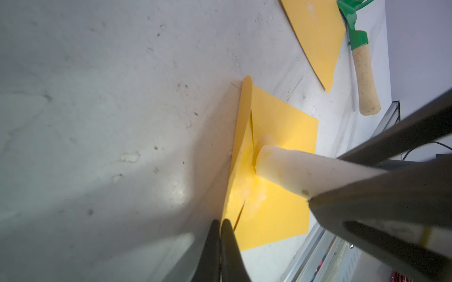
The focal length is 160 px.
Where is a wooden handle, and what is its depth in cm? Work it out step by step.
Position in the image: (365, 80)
Endpoints: (357, 47), (371, 114)
Apparent span = √((371 − 357)² + (114 − 47)²) = 68 px
Actual span ≈ 8.9 cm
Depth = focal length × actual span / apparent span = 160 × 8.9 / 68 = 20.9 cm
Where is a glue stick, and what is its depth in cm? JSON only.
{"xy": [281, 168], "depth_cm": 9.7}
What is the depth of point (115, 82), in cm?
6.8
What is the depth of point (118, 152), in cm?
6.9
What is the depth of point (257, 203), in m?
0.119
